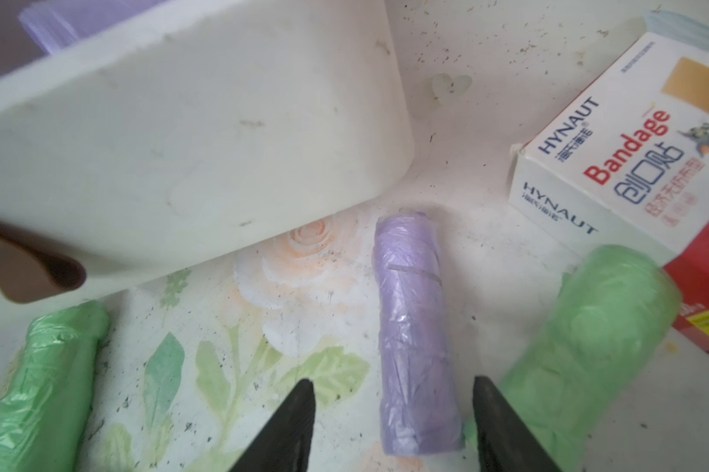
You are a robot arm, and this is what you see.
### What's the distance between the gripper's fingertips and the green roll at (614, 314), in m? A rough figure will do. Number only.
0.09

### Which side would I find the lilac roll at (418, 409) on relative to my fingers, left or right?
right

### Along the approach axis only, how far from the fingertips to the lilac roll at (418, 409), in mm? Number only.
16

